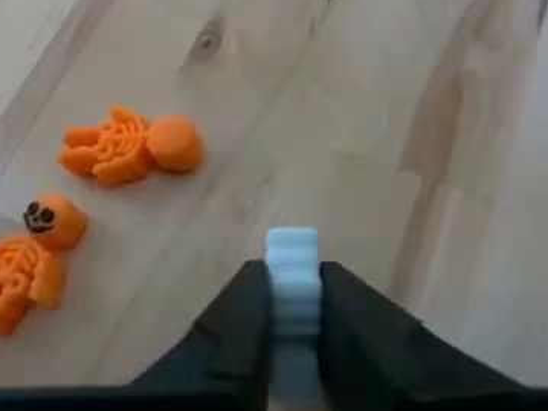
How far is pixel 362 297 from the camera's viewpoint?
8.8 cm

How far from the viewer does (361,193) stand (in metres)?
0.120

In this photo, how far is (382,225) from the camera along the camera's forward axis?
0.383 ft

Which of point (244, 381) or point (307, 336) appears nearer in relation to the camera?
point (244, 381)

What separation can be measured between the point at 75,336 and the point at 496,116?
0.114m

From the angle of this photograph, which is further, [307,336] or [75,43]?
[75,43]

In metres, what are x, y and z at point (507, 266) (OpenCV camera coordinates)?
(0.051, 0.013, 0.111)

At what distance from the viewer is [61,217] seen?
4.45 inches

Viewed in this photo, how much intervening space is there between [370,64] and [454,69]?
2.1 centimetres

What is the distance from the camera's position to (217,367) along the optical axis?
0.062 meters

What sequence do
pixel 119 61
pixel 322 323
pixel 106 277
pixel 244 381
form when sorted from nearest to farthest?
1. pixel 244 381
2. pixel 322 323
3. pixel 106 277
4. pixel 119 61

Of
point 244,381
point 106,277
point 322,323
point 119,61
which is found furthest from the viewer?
point 119,61

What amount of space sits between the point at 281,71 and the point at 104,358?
85 millimetres

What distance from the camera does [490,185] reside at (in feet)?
0.387

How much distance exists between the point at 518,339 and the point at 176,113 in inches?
3.83

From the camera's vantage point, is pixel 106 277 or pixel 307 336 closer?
pixel 307 336

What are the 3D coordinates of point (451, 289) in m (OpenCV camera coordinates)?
(0.039, 0.018, 0.110)

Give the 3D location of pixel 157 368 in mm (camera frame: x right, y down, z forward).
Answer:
(-15, 21, 62)

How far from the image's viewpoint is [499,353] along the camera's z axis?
0.105m

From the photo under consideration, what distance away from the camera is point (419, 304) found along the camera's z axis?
0.360 feet

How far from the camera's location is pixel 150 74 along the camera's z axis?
13.8 cm

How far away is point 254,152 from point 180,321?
45 mm
